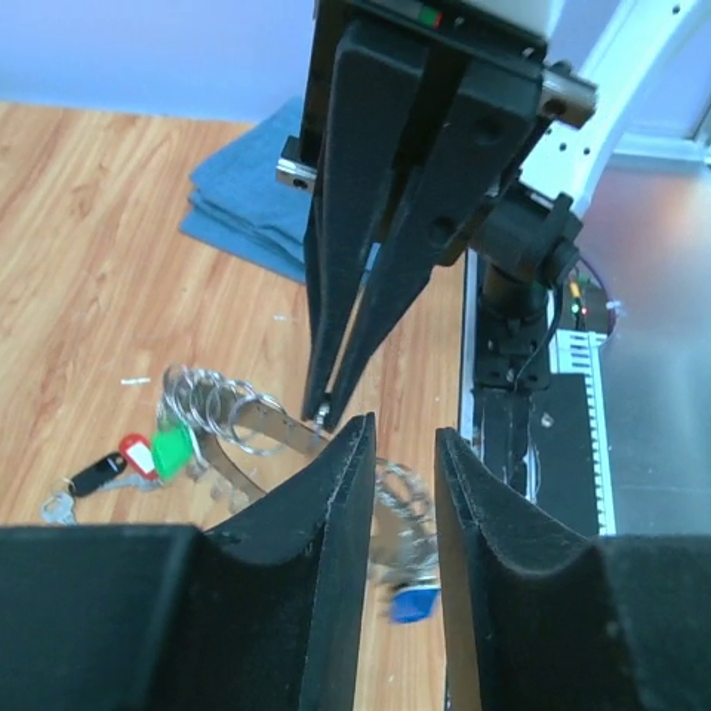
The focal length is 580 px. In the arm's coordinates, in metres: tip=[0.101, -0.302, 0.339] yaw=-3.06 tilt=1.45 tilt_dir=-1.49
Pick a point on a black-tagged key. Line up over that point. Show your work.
Black-tagged key: at (89, 480)
Going straight down, the gripper lands at: (397, 631)
Gap right in the picture ≈ -0.254 m
Gap up in the picture ≈ 0.103 m
Picture right, in the arm's axes = (cos(yaw), sin(yaw)) = (cos(-3.06), sin(-3.06)) = (-0.997, -0.082)
Picture up, in the arm's axes = (-sin(yaw), cos(yaw)) = (0.082, -0.997)
Move = gap right × picture right + gap up × picture up = -0.254 × (-0.997, -0.082) + 0.103 × (0.082, -0.997) = (0.262, -0.082) m
Goal = tip + move = (0.101, -0.302) + (0.262, -0.082) = (0.363, -0.384) m
Length of the move = √(0.262² + (-0.082)²) = 0.275 m
Lined up already (within 0.02 m)? 0.275 ≥ 0.02, so no
